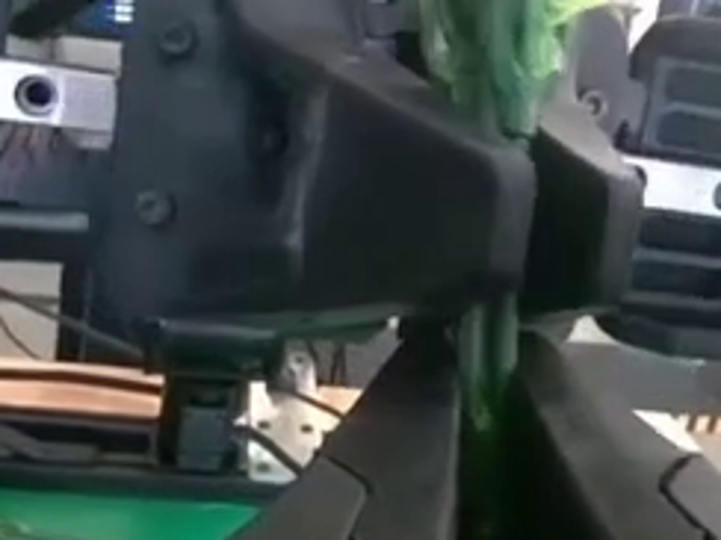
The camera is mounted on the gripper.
1. Between the spot at (234, 305) and the spot at (598, 208), which is at greater depth?
the spot at (234, 305)
2. Less than 9 centimetres between the lens and the spot at (719, 149)? Reply YES or NO.
NO
3. closest to cam between the spot at (314, 290) and the spot at (66, 414)?
the spot at (314, 290)
